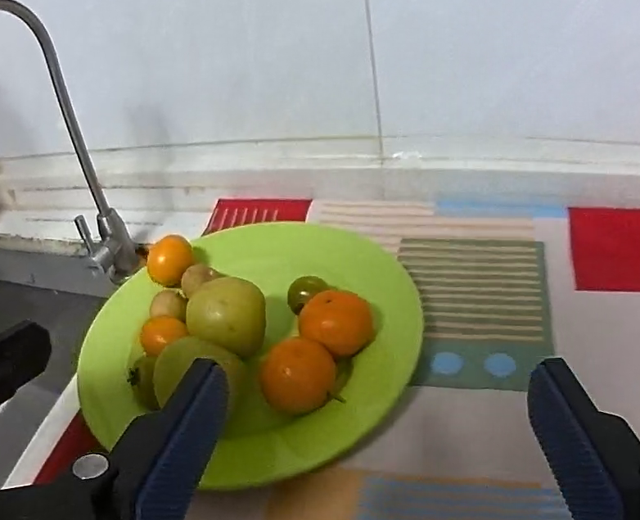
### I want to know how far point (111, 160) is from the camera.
approximately 48.5 cm

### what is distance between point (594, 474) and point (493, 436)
approximately 17.5 cm

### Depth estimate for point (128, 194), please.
approximately 48.9 cm

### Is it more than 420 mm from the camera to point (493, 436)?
no

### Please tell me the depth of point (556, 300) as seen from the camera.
approximately 30.2 cm

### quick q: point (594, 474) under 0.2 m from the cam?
yes

